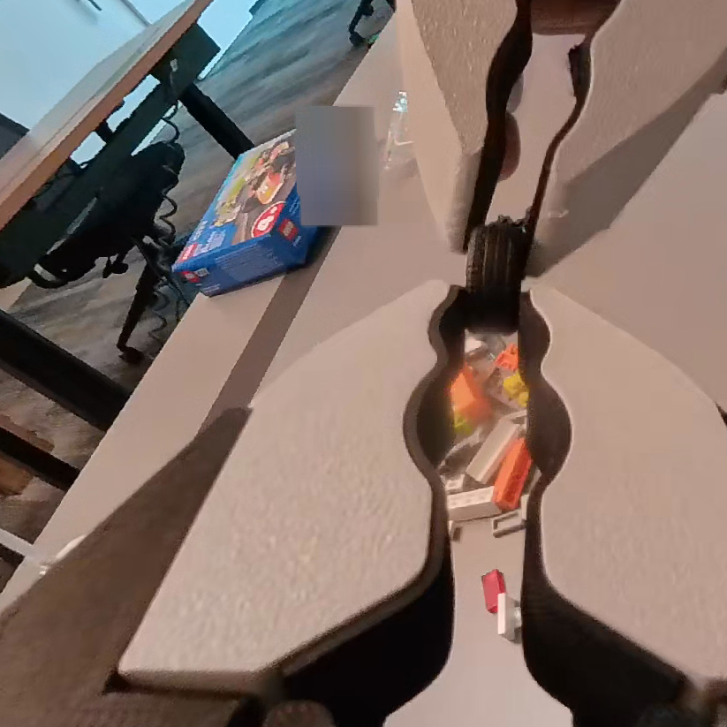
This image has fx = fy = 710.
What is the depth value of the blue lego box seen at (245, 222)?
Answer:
roughly 0.636 metres
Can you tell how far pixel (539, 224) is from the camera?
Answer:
roughly 0.127 metres
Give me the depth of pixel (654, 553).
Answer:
roughly 0.071 metres
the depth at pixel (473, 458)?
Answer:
roughly 0.332 metres
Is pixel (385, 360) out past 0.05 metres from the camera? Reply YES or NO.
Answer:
YES
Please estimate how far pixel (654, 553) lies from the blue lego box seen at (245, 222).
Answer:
roughly 0.595 metres
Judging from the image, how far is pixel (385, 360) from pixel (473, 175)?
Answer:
roughly 0.045 metres
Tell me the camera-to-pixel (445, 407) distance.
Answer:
roughly 0.103 metres
